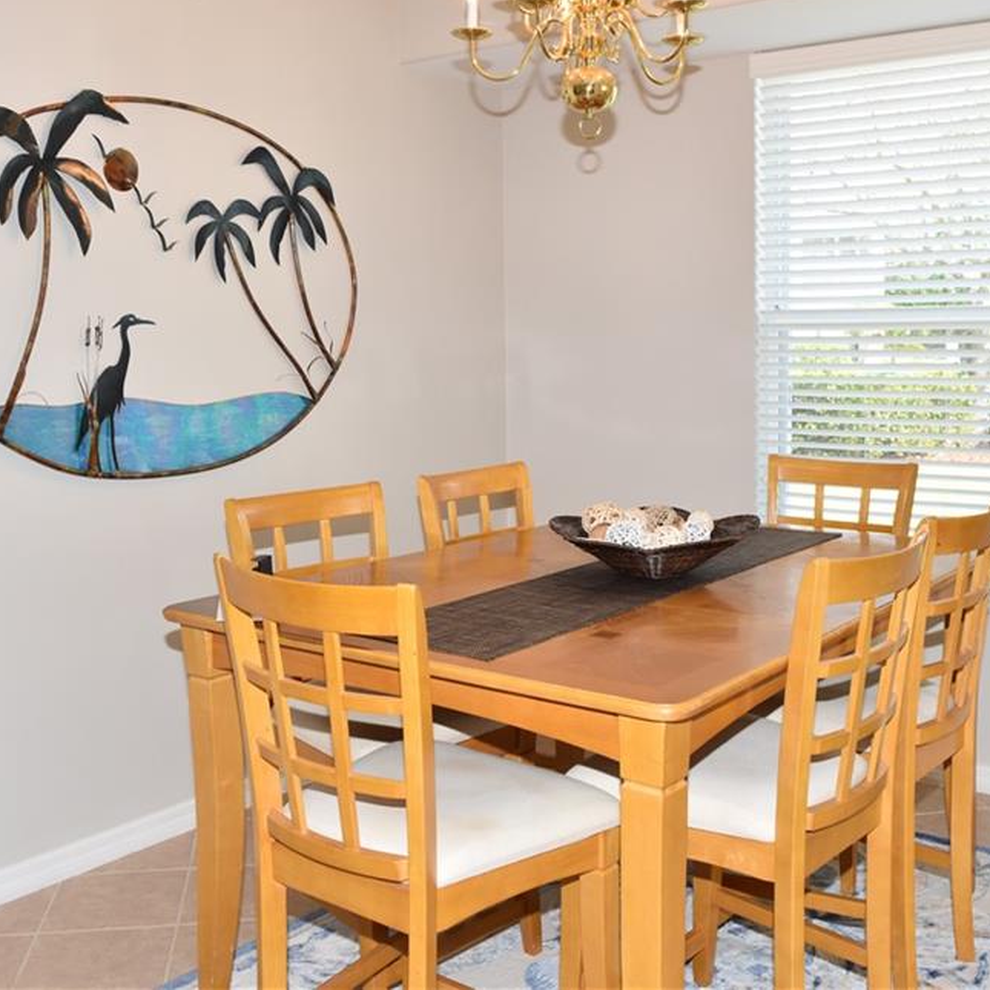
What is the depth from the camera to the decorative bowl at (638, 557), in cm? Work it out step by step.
Edges: (549, 526), (759, 526)
Actual size across the line of sight ≈ 46.2 cm
Size in pixels = 759 − 549 = 210 px
Focal length ≈ 1180 px
Distance = focal length × actual size ÷ size in pixels = 1180 × 46.2 ÷ 210 = 259.6 cm
